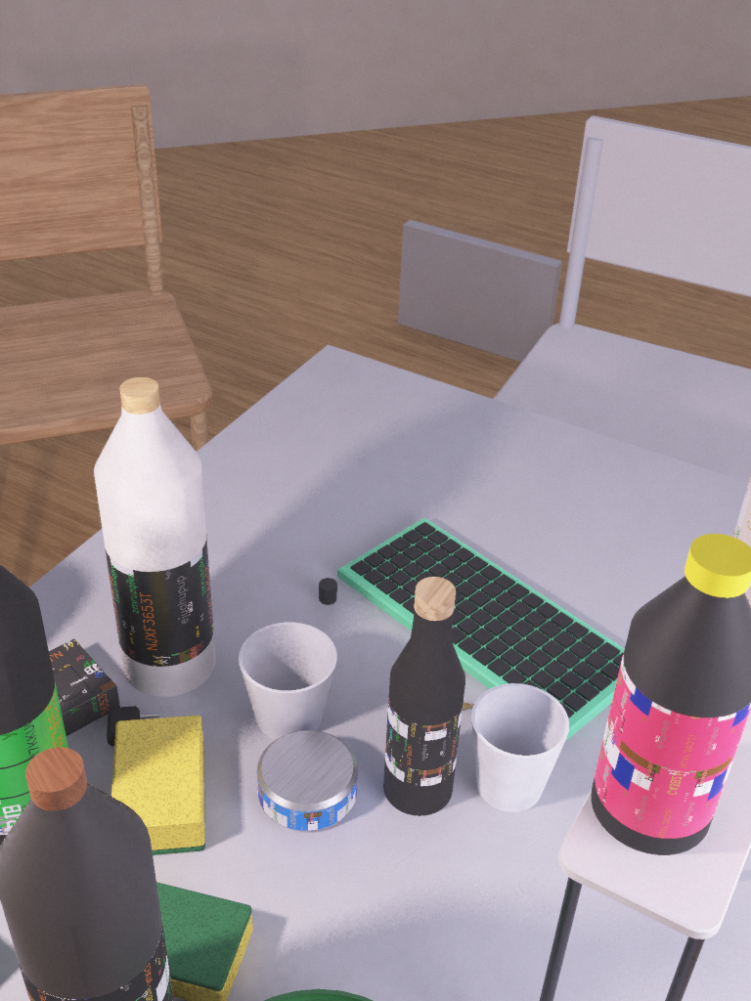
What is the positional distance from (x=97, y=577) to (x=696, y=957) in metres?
0.748

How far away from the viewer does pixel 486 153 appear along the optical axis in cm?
404.3

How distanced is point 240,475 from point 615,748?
31.91 inches

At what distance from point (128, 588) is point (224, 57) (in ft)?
10.803

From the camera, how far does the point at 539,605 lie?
3.805 feet

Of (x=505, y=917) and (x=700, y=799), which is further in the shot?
(x=505, y=917)

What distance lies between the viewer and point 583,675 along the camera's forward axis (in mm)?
1081

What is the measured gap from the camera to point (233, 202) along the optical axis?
364.8 centimetres

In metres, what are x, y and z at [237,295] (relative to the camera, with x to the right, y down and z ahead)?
(-0.381, -0.565, 3.166)

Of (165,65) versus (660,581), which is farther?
(165,65)

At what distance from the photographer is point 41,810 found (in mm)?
613

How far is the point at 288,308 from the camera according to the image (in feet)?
10.234

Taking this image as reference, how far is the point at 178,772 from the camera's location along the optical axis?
947 mm

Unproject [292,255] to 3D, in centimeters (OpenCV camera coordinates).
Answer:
(-24.2, -71.9, 337.0)

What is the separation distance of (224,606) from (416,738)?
1.061 feet

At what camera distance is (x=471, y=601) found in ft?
3.807

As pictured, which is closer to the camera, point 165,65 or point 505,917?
point 505,917

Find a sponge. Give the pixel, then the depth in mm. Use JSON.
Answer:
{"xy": [163, 779], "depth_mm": 941}

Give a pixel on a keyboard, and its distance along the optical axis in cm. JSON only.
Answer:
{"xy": [493, 620], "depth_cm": 113.6}
